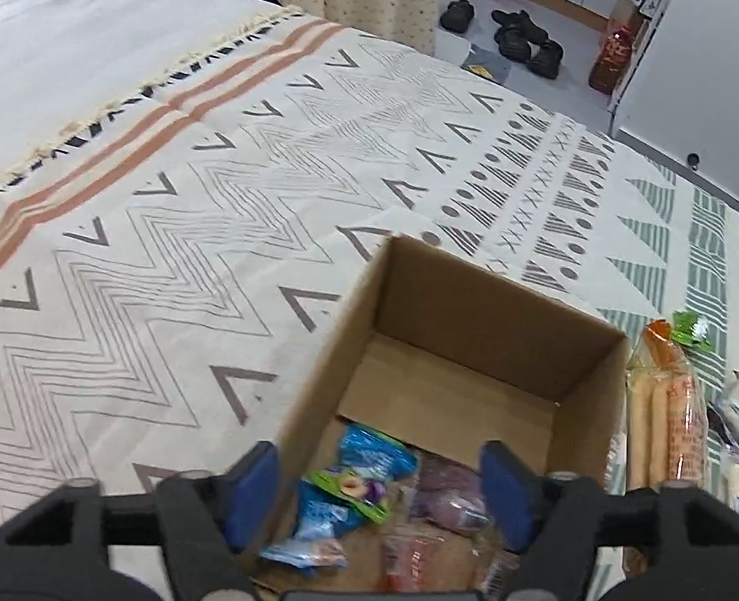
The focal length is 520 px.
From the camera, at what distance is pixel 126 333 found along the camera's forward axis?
0.33 meters

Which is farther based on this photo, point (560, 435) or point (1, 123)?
point (1, 123)

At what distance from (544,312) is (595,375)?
0.05 m

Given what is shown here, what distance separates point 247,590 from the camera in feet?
0.20

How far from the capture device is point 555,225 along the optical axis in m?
0.49

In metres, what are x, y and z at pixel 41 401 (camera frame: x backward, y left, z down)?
(-0.294, 0.221, 0.065)

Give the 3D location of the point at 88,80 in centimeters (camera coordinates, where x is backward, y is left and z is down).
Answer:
(-52.9, 34.5, -27.3)

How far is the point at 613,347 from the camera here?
0.914ft

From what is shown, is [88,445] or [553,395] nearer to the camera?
[88,445]

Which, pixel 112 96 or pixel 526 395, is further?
pixel 112 96

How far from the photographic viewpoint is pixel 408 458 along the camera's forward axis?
29.9 cm

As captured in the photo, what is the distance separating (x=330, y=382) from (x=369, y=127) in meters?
0.35

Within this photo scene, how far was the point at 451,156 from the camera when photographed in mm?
537

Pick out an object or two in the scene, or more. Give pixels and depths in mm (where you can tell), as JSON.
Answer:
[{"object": "open cardboard box", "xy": [589, 400], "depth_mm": 286}, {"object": "red-and-clear snack pack", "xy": [405, 562]}, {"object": "long orange pack", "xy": [666, 414], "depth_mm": 170}]

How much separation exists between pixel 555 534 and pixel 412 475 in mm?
235

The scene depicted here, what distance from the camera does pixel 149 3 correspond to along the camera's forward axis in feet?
2.26

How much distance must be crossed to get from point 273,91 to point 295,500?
464 mm

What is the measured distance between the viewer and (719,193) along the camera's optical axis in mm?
1366
